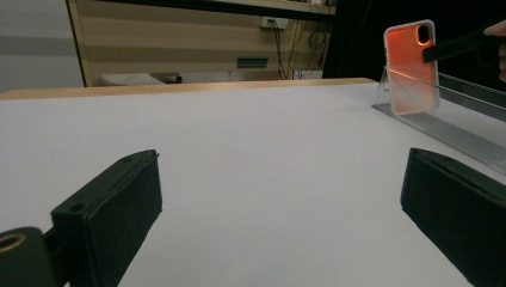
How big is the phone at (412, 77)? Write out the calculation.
Physical span ≈ 14.6 cm
Edges: (408, 23), (415, 112)
Apparent span = √((415 − 408)² + (112 − 23)²) = 89 px
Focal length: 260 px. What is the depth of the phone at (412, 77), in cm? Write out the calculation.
Depth = focal length × physical span / apparent span = 260 × 14.6 / 89 = 42.7 cm
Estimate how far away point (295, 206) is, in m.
0.225
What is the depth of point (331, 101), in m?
0.470
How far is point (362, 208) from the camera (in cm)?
23.3
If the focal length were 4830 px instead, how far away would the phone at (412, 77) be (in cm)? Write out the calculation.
Depth = focal length × physical span / apparent span = 4830 × 14.6 / 89 = 792.3 cm
